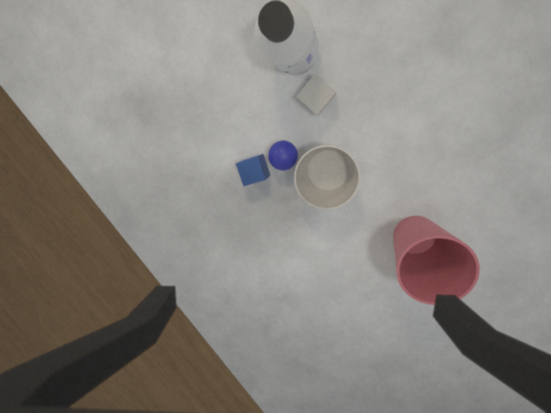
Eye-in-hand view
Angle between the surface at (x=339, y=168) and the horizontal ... 0°
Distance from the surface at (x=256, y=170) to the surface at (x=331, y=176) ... 100 millimeters
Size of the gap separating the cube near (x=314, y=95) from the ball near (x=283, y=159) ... 48 millimeters
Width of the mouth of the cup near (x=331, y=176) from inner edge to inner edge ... 74 millimeters
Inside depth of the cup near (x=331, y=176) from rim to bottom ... 53 millimeters
